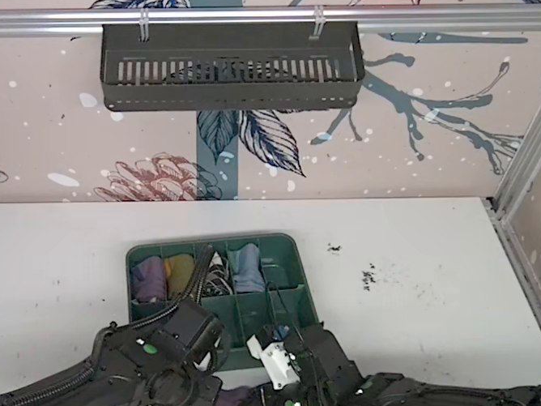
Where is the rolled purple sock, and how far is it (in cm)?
(153, 276), 102.3 cm
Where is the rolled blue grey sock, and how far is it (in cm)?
(249, 277), 102.1 cm
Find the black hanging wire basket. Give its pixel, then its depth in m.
(210, 71), 1.074 m
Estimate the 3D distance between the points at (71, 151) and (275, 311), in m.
0.522
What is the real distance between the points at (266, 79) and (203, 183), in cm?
26.1
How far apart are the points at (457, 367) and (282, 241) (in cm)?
36.4
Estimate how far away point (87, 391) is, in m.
0.559
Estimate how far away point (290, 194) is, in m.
1.250
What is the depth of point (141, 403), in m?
0.613
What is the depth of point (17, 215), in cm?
124.6
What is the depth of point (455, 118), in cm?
111.8
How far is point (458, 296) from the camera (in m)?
1.089
